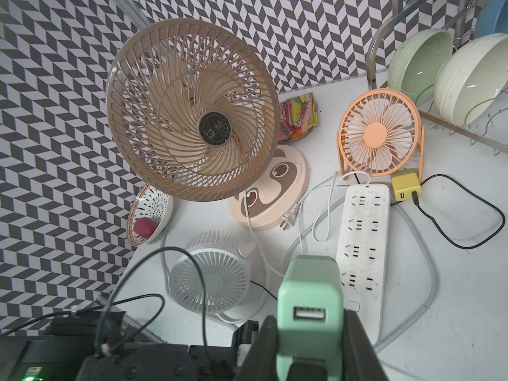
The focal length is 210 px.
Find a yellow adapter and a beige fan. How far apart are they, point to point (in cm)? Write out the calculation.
Yellow adapter: at (405, 180), depth ≈ 34.6 cm
Beige fan: at (191, 94), depth ≈ 31.8 cm
Gap in the image plane ≈ 35.4 cm
Depth gap = 34.6 - 31.8 = 2.8 cm
Straight-line distance = sqrt(gap in the image plane^2 + depth gap^2) = sqrt(35.4^2 + 2.8^2) = 35.5 cm
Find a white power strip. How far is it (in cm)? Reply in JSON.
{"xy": [363, 236], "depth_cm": 34.6}
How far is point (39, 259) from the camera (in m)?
0.499
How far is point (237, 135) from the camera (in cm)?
37.8
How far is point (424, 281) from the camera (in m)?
0.292
